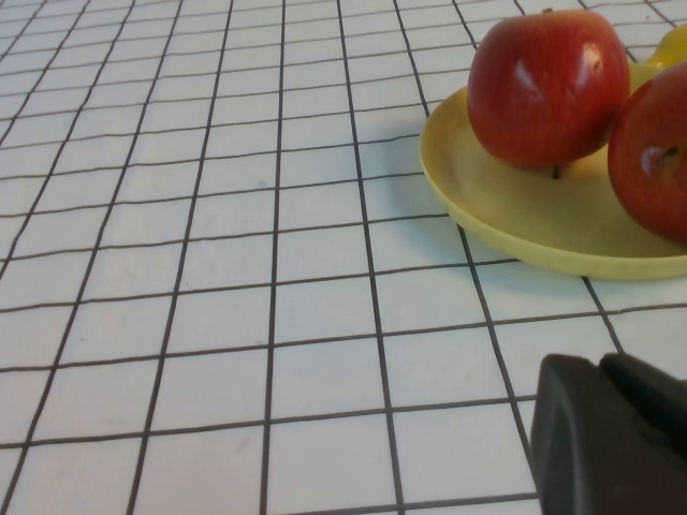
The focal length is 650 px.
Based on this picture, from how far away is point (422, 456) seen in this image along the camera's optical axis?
0.240 m

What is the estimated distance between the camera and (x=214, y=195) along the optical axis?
1.237 ft

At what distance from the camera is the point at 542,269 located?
302mm

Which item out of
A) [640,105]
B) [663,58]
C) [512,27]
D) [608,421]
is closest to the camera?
[608,421]

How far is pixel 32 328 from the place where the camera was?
1.026 feet

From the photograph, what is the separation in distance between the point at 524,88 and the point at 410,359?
13.7cm

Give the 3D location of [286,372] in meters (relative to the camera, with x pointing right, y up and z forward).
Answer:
(-0.023, -0.045, 0.275)

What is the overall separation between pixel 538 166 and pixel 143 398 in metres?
0.234

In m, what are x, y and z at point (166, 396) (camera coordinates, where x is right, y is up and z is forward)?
(-0.072, -0.055, 0.274)

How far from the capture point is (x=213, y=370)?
28.1cm

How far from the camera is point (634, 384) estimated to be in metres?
0.096

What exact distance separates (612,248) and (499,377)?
92mm

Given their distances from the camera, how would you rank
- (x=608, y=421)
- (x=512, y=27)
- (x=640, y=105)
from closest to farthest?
(x=608, y=421) < (x=640, y=105) < (x=512, y=27)

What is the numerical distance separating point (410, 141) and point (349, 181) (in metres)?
0.052

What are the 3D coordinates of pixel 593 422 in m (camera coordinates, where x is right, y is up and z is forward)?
(0.035, -0.021, 0.089)

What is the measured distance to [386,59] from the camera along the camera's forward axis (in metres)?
0.479

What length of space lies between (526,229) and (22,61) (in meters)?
0.456

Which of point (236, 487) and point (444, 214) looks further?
point (444, 214)

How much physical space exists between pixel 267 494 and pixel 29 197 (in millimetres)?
260

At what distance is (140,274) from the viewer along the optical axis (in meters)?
0.333

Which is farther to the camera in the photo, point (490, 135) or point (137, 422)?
point (490, 135)

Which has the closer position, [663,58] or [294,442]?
[294,442]

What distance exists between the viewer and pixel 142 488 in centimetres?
24.3
